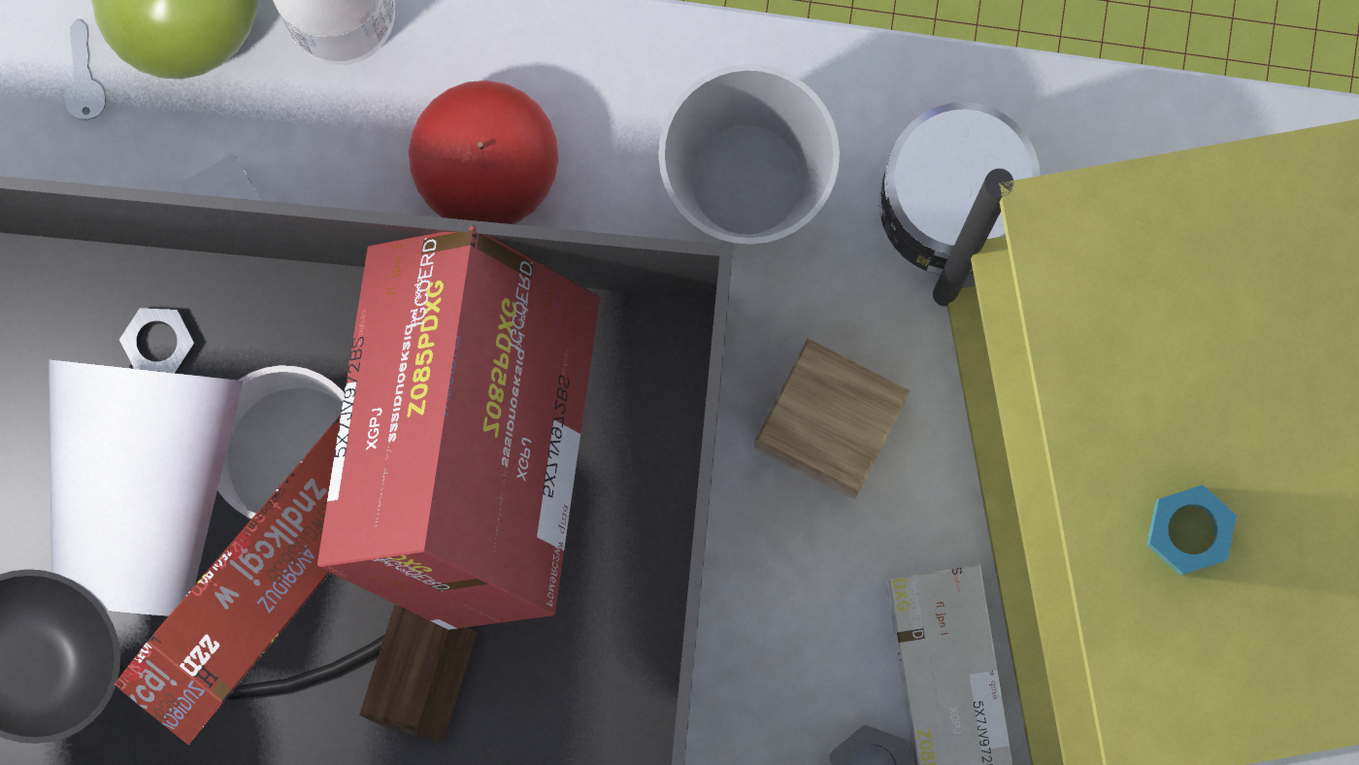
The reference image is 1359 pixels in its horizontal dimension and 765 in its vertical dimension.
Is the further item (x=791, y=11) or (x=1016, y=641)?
(x=791, y=11)

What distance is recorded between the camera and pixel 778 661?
271.7 cm

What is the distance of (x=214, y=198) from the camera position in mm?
2514

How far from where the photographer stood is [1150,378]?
2243 millimetres

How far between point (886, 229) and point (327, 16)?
306mm

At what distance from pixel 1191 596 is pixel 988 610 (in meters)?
0.49

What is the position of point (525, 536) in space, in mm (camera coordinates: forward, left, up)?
(2512, 70, -70)

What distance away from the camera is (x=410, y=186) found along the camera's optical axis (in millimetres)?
2736

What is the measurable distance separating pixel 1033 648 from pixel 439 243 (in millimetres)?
388

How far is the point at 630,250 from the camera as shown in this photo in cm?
252.7

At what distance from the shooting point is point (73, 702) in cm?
255.1

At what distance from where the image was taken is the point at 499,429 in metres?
2.51

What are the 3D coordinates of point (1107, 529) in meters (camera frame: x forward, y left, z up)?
(2.238, -0.174, -0.060)

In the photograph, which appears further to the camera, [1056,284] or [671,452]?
[671,452]

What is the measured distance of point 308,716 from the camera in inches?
106.77

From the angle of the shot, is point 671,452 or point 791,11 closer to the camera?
point 671,452

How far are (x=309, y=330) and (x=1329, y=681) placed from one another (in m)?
0.68
